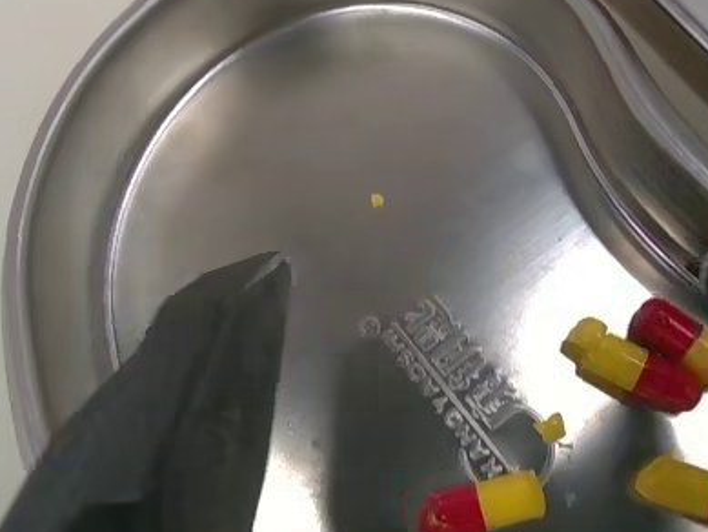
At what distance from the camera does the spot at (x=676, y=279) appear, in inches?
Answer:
About 5 inches.
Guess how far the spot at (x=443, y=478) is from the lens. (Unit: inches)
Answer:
About 5 inches.
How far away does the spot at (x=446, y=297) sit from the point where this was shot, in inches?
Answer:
About 5 inches.
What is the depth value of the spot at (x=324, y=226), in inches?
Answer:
About 6 inches.
